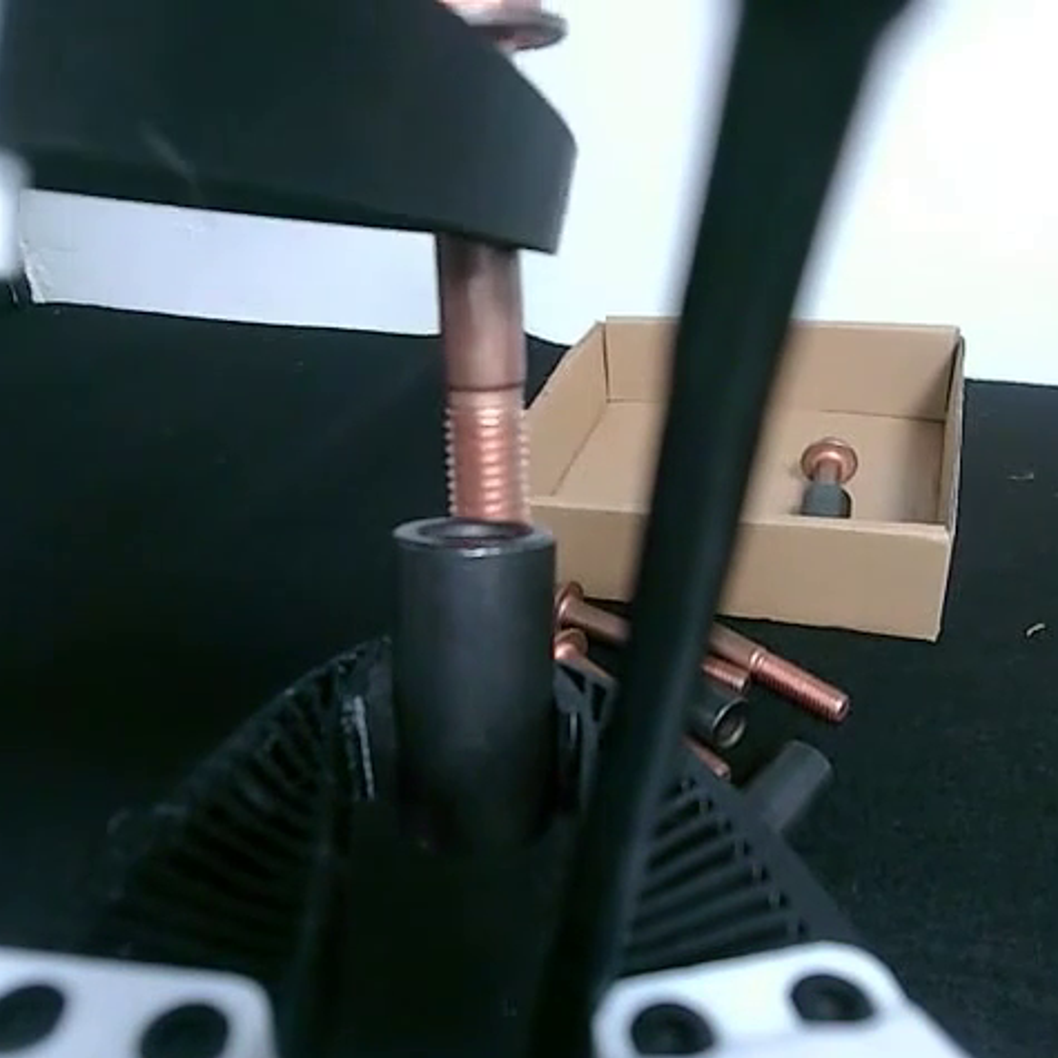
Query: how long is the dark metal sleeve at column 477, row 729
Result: 3.6 cm
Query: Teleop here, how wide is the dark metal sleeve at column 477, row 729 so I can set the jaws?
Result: 1.7 cm
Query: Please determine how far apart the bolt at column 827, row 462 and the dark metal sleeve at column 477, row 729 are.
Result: 28.3 cm
